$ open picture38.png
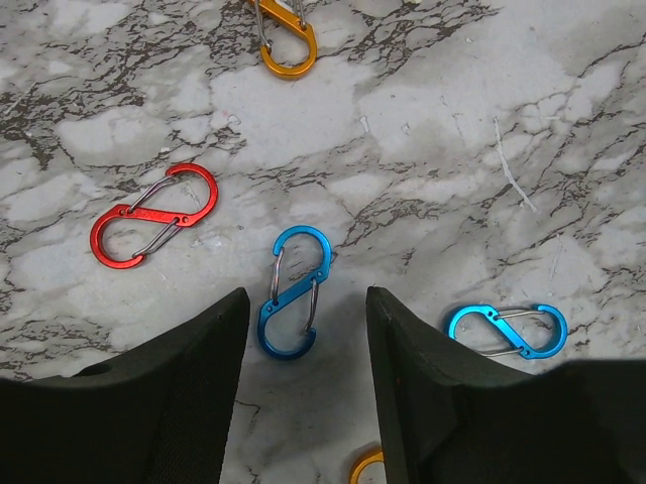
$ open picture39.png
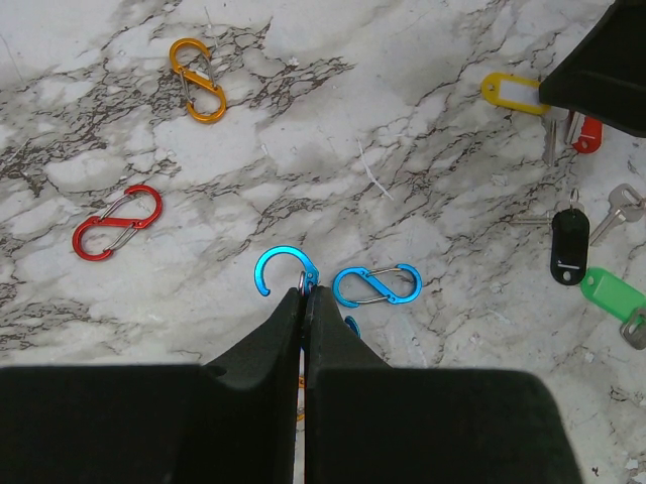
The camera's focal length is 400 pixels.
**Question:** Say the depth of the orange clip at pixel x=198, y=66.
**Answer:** roughly 23.1 centimetres

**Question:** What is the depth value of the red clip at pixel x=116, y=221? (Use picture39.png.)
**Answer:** roughly 20.7 centimetres

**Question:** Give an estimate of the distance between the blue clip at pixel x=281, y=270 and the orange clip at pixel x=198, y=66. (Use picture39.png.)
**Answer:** roughly 13.0 centimetres

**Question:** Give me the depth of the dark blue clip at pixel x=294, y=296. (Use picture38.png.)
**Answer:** roughly 15.2 centimetres

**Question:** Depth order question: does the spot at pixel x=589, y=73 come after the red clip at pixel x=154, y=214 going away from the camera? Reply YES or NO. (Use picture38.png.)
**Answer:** YES

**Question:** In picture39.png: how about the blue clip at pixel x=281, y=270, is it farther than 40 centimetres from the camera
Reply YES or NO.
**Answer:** NO

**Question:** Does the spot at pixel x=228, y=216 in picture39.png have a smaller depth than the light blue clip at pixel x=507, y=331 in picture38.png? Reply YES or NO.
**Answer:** NO

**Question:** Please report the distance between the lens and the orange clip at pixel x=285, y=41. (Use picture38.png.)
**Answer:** roughly 15.8 centimetres

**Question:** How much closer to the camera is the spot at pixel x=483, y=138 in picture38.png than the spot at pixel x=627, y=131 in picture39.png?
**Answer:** 3.5 centimetres

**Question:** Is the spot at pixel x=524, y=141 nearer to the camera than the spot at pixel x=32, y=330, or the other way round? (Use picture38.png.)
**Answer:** the spot at pixel x=32, y=330

